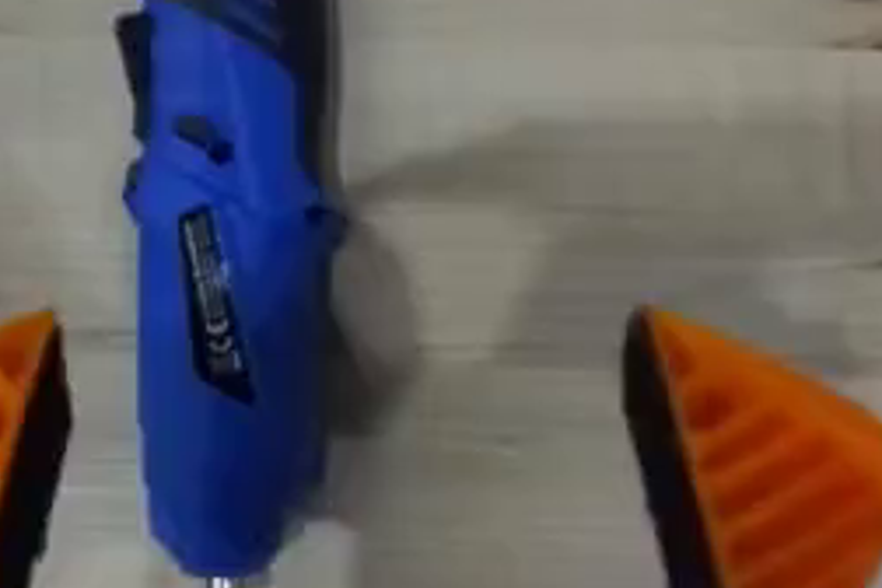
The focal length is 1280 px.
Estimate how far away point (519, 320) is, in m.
0.36
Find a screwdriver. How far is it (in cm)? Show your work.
Location: (229, 194)
Edge pixels: (139, 231), (345, 221)
Size in pixels = √((345 - 139)² + (231 - 221)²) = 206 px
Physical size ≈ 5.5 cm
Distance from the camera = focal length × physical size / size in pixels = 1280 × 5.5 / 206 = 34.2 cm
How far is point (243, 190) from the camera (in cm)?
32.6
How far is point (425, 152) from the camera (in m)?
0.36
